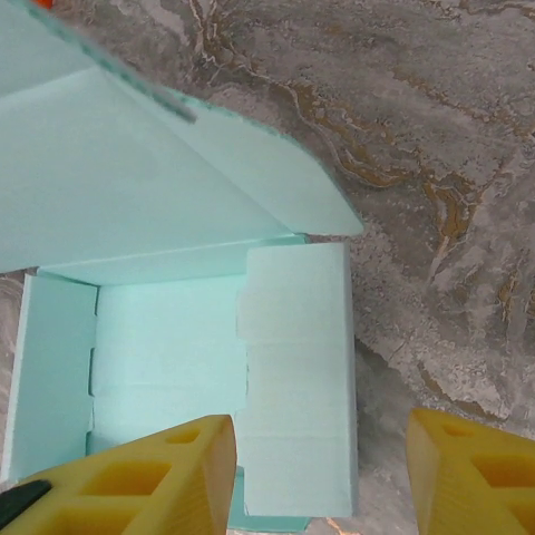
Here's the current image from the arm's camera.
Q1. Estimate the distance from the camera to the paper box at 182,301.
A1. 0.232 meters

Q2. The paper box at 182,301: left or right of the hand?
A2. Left

